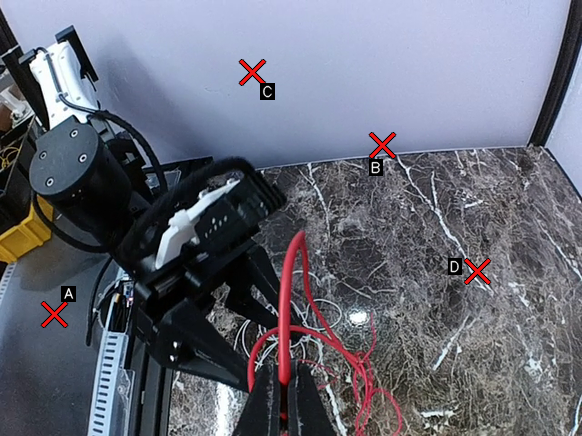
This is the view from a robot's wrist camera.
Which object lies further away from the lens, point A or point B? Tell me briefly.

Farther: point B

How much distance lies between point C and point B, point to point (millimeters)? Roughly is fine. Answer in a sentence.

My estimate is 278 mm.

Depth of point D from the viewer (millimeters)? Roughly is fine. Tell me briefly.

Estimated at 368 mm.

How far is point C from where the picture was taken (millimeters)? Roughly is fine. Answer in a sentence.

The camera is 464 mm from point C.

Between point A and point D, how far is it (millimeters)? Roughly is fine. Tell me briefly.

676 mm

